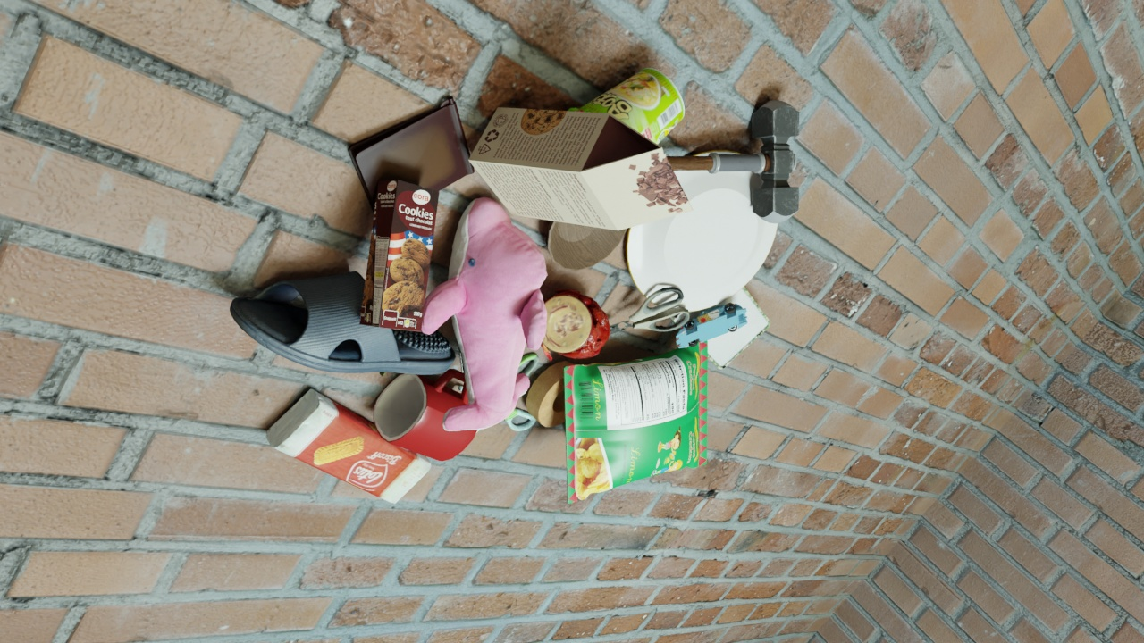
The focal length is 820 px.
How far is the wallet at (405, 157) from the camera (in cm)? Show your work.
Edge pixels: (361, 184), (464, 132)
True span ≈ 11.5 cm
Apparent span = √((464 - 361)² + (184 - 132)²) = 115 px
Distance = focal length × true span / apparent span = 820 × 11.5 / 115 = 82.0 cm
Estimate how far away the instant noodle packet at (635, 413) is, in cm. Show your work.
Edge pixels: (583, 364), (583, 500)
True span ≈ 19.5 cm
Apparent span = 500 - 364 = 136 px
Distance = focal length × true span / apparent span = 820 × 19.5 / 136 = 117.6 cm
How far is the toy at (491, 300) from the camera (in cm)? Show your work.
Edge pixels: (515, 225), (447, 431)
True span ≈ 24.0 cm
Apparent span = √((515 - 447)² + (431 - 225)²) = 217 px
Distance = focal length × true span / apparent span = 820 × 24.0 / 217 = 90.7 cm
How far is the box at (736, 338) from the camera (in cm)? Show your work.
Edge pixels: (708, 351), (758, 305)
True span ≈ 10.4 cm
Apparent span = √((758 - 708)² + (351 - 305)²) = 68 px
Distance = focal length × true span / apparent span = 820 × 10.4 / 68 = 125.4 cm
